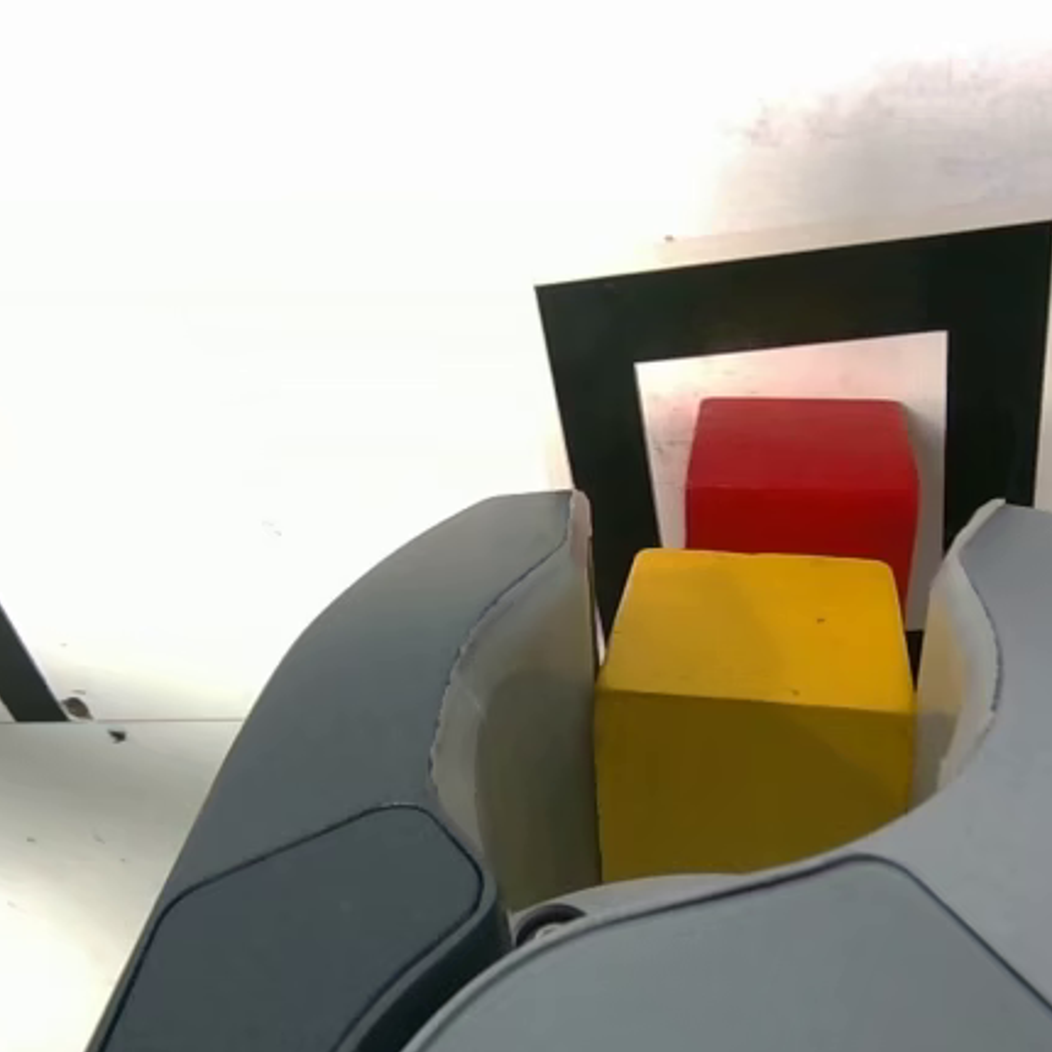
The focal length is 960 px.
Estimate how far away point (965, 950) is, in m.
0.056
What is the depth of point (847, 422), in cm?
18.5
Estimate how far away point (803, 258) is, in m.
0.181
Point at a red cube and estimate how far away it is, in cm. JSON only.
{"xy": [786, 475], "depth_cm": 16.7}
